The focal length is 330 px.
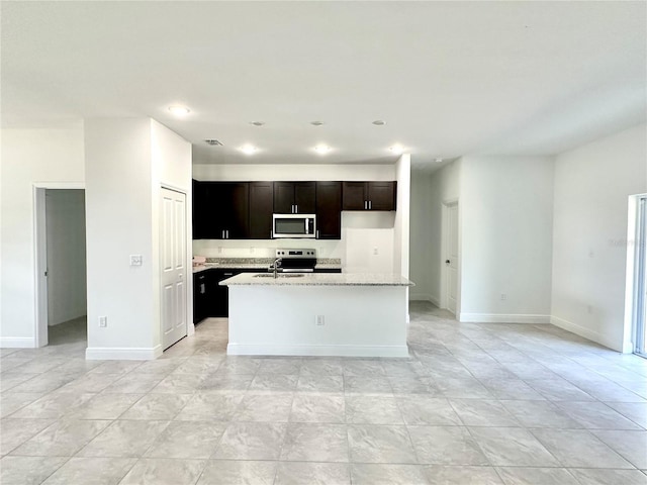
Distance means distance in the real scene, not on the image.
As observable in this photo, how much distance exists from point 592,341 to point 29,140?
777cm

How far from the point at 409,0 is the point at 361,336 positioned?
10.6ft

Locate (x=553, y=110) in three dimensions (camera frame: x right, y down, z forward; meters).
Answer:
(2.31, -1.33, 3.27)

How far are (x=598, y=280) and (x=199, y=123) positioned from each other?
5.45m

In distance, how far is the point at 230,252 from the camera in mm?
6121

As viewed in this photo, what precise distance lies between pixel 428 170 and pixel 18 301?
22.4ft

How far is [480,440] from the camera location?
89.1 inches

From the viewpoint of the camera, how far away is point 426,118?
3.54 metres

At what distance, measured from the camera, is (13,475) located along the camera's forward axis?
6.26 ft

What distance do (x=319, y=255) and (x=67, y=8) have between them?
15.6 ft

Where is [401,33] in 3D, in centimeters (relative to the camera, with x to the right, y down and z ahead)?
(49, -130, 203)

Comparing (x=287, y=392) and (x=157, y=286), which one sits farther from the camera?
(x=157, y=286)

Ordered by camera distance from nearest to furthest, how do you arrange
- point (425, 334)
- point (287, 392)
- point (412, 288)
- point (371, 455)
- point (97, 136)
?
point (371, 455) → point (287, 392) → point (97, 136) → point (425, 334) → point (412, 288)

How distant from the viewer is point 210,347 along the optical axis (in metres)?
4.16

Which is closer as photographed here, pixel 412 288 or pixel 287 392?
pixel 287 392

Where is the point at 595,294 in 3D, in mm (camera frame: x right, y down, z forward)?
(3677, 703, 4395)

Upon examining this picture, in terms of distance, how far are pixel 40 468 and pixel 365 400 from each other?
87.7 inches

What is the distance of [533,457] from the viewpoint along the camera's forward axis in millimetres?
2092

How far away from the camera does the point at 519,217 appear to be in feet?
17.5

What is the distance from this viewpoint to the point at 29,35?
6.86 feet

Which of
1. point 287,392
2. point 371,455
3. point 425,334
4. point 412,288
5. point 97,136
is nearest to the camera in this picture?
point 371,455

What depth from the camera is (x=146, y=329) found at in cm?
372
